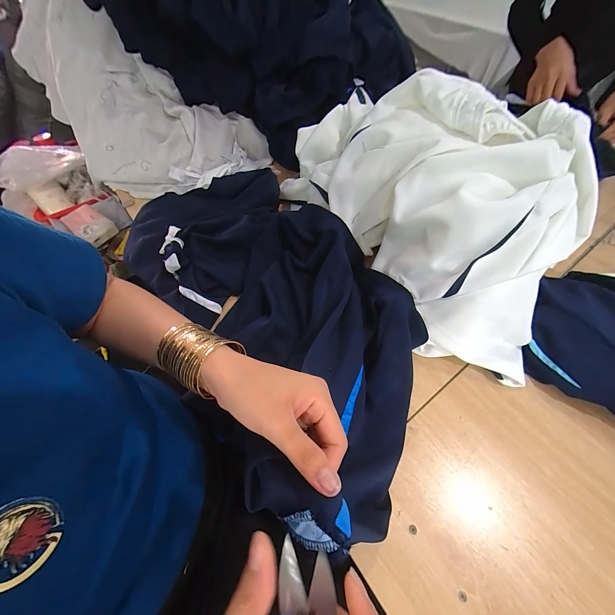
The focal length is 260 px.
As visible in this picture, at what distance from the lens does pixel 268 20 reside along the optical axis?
47.0cm

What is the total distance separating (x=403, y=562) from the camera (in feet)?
0.940

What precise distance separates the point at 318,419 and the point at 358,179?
39.2cm

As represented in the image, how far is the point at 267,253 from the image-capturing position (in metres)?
0.484

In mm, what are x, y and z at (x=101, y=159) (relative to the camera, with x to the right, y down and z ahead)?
(-502, -362, 639)

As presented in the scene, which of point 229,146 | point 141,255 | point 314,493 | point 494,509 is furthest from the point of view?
point 229,146

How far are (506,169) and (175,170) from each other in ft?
1.988

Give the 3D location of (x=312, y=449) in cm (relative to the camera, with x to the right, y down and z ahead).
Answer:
(0.3, 9.3, 17.3)

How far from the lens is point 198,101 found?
0.670 meters

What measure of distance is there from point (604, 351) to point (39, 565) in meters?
0.602

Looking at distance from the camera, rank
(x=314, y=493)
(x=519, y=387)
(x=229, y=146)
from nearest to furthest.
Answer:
(x=314, y=493), (x=519, y=387), (x=229, y=146)

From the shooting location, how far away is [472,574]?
281mm

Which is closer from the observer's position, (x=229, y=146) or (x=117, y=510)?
(x=117, y=510)

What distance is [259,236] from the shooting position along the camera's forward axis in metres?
0.484

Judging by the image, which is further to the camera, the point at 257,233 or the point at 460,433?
the point at 257,233

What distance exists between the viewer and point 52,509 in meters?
0.148

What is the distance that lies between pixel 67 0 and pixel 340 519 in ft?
4.348

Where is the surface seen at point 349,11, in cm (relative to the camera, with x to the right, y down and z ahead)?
(9.4, -66.5, 59.4)

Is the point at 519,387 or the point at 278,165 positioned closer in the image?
the point at 519,387

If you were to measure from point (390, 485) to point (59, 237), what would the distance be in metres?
0.436

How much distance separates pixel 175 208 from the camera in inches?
19.96

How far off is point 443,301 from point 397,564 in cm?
32.4

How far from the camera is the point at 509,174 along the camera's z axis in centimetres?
34.8
